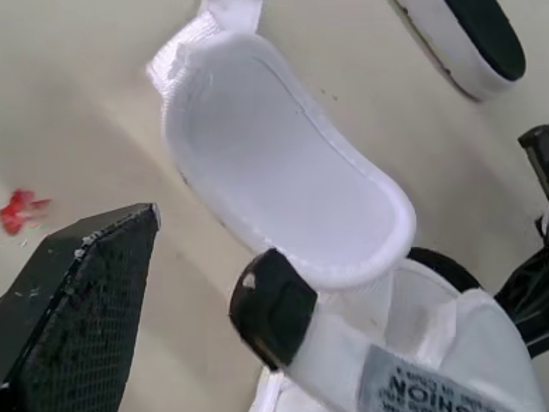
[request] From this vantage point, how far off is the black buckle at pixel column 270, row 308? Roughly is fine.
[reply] 10 cm
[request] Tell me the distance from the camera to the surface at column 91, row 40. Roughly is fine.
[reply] 16 cm
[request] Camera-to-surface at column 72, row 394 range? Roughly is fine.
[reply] 7 cm
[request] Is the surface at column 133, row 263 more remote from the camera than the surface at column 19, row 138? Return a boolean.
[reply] False
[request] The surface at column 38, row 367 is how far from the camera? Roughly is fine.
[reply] 6 cm
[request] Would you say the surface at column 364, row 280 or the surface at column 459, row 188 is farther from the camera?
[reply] The surface at column 459, row 188
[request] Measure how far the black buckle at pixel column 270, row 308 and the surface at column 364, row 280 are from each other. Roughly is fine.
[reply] 4 cm
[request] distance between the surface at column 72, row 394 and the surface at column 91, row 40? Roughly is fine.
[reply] 12 cm
